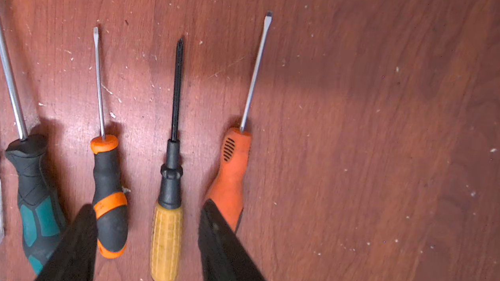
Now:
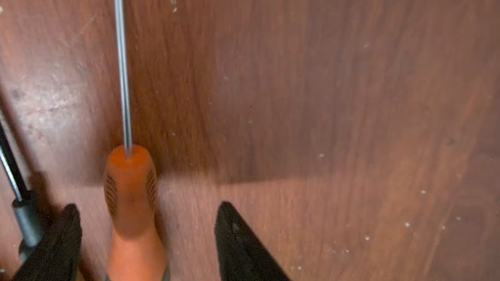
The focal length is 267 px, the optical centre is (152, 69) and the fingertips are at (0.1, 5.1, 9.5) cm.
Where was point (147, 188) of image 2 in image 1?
[246, 151]
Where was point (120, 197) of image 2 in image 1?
[236, 149]
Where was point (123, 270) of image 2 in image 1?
[223, 194]
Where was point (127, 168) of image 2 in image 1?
[242, 135]
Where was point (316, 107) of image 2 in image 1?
[346, 138]
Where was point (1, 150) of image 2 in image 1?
[175, 108]
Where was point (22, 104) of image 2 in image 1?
[190, 89]
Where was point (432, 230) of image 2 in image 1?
[413, 252]
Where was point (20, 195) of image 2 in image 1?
[174, 137]
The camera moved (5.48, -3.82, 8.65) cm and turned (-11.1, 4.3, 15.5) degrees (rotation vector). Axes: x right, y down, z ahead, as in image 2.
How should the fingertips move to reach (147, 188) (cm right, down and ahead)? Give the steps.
In image 1: (246, 151)
Lens distortion: small
Without the rotation = (246, 151) rotated by (11.1, -4.3, -15.5) degrees = (232, 73)
Shift in y = 73 - 188 = -115 px
Pixels from centre = 73 - 69 = 4 px
Depth = (focal length * move down - pixels from centre * move ahead) / shift = (267 * (-3.82) - 4 * 8.65) / (-115) = (-1019.94 - 34.6) / (-115) = -1054.54 / (-115) = 9.2 cm
Right of the camera: about -0.2 cm
Down from the camera: about 3.8 cm
From the fingertips = (right, down, depth) - fingertips = (-0.2, 3.8, 9.2) - (0.1, 5.1, 9.5) = (-0.3, -1.3, -0.3) cm
Between the fingers? maybe
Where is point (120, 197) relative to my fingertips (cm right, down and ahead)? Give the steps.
In image 1: (236, 149)
Lens distortion: small
Without the rotation = (236, 149) rotated by (11.1, -4.3, -15.5) degrees = (223, 73)
Shift in y = 73 - 197 = -124 px
Pixels from centre = 73 - 69 = 4 px
Depth = (focal length * move down - pixels from centre * move ahead) / shift = (267 * (-3.82) - 4 * 8.65) / (-124) = (-1019.94 - 34.6) / (-124) = -1054.54 / (-124) = 8.5 cm
Right of the camera: about -1.0 cm
Down from the camera: about 3.8 cm
From the fingertips = (right, down, depth) - fingertips = (-1.0, 3.8, 8.5) - (0.1, 5.1, 9.5) = (-1.1, -1.3, -1.0) cm
Between the fingers? maybe
